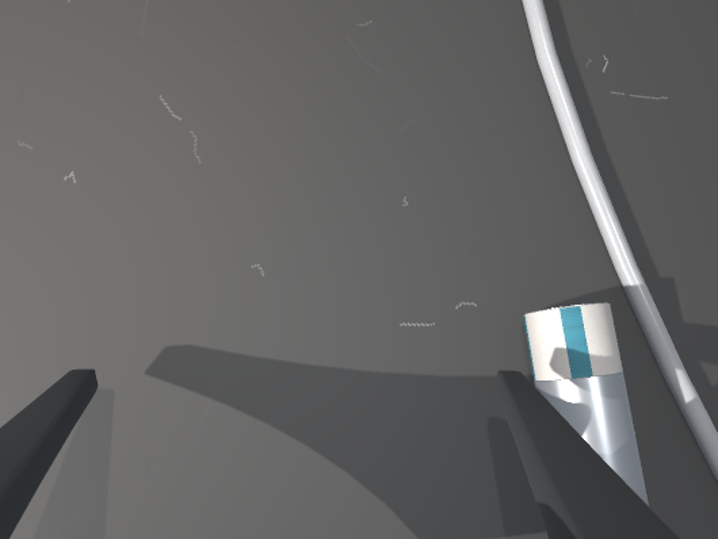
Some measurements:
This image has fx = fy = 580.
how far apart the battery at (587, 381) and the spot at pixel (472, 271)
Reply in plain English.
Approximately 4.0 cm.
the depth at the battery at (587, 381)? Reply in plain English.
13.7 cm or so.
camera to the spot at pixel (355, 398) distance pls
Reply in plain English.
Looks like 14.5 cm.
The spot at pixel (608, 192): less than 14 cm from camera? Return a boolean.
false
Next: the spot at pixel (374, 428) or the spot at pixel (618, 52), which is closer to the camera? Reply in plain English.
The spot at pixel (374, 428) sits closer.
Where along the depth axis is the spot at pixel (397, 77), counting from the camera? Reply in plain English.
I'd say 16.4 cm.
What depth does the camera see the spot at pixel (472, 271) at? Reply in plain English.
Maybe 15.8 cm.
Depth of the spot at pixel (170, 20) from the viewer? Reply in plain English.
15.3 cm from the camera.
